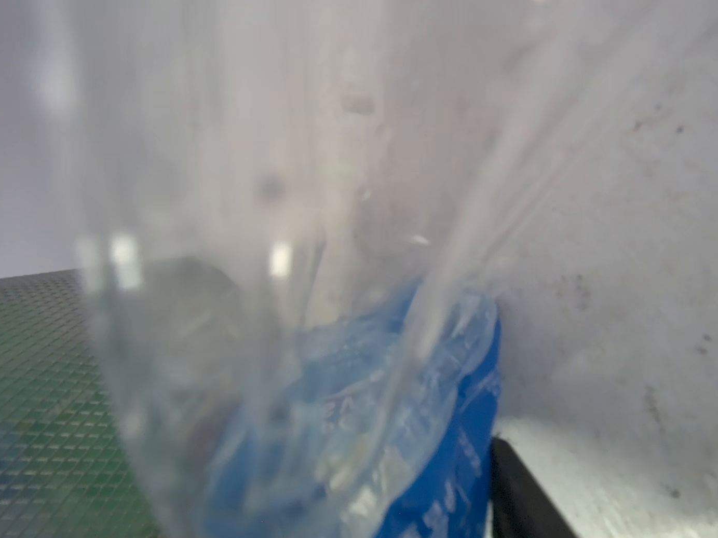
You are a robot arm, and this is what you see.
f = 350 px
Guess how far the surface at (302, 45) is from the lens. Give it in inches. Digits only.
5.1

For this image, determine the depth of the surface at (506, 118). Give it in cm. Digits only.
8.5

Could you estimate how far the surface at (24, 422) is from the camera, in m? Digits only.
0.121

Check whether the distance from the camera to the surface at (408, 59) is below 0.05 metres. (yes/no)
No.

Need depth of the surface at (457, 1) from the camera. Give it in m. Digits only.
0.088

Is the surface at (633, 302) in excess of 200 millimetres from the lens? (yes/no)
No.

